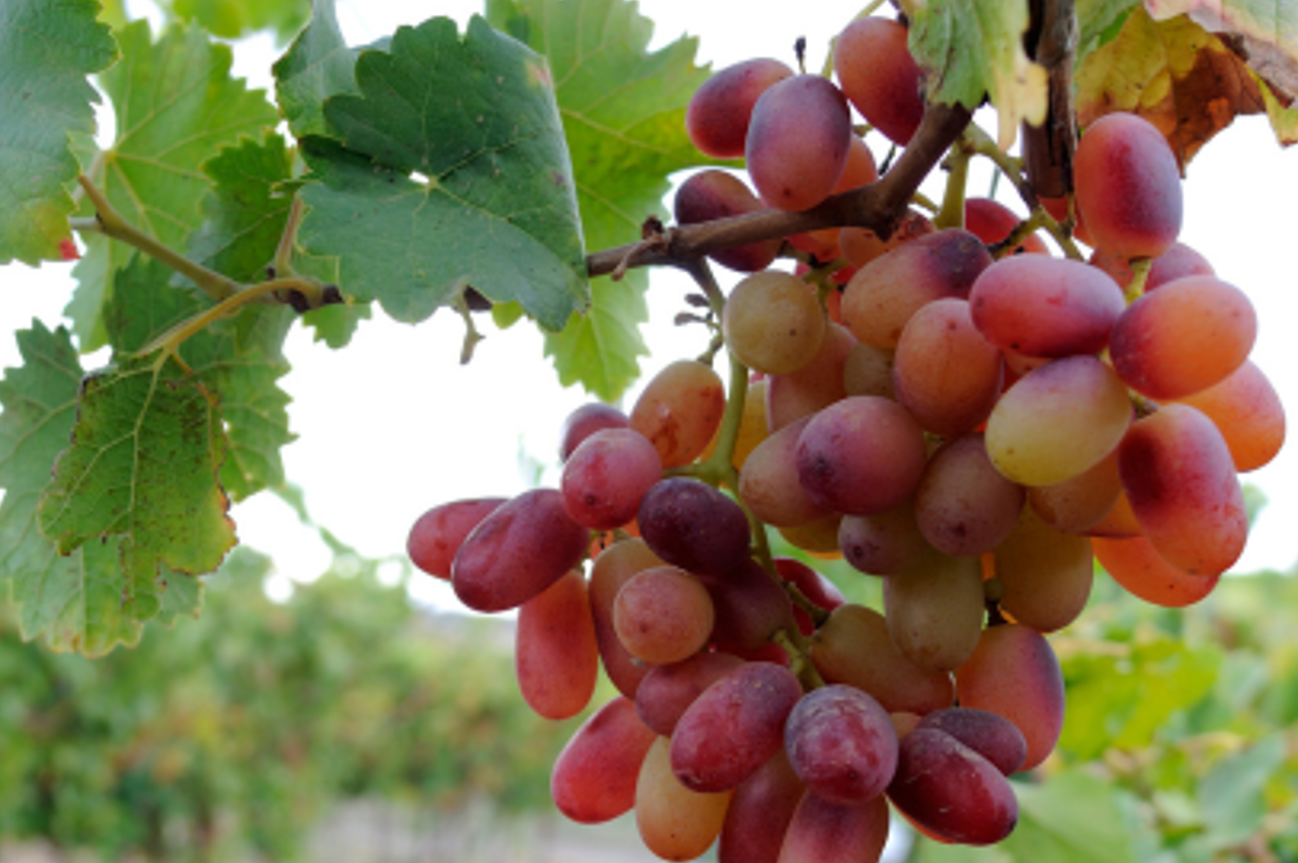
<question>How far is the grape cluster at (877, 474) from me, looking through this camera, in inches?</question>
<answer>Measured from the camera, the grape cluster at (877, 474) is 8.8 in away.</answer>
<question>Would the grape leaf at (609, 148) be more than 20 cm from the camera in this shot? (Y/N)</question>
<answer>Y</answer>
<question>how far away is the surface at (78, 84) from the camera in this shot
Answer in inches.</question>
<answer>From where the picture was taken, the surface at (78, 84) is about 9.8 in away.</answer>
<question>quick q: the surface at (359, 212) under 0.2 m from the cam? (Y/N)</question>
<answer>N</answer>
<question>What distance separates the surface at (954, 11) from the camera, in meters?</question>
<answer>The surface at (954, 11) has a depth from the camera of 0.193 m.</answer>
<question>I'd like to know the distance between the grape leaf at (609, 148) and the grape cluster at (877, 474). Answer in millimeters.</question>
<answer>The direct distance between the grape leaf at (609, 148) and the grape cluster at (877, 474) works out to 125 mm.</answer>
